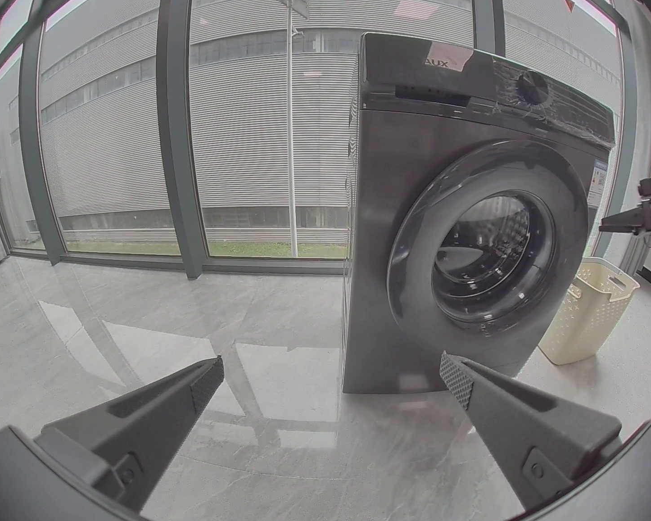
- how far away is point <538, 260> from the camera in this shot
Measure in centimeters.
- I'd estimate 42.1cm.
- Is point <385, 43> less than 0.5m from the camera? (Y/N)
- Y
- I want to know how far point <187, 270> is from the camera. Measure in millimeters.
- About 1166mm.
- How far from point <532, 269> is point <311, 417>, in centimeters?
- I get 68.1cm.
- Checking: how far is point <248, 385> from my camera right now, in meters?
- I'd estimate 0.668m.
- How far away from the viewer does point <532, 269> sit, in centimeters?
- It's 43.8cm away.
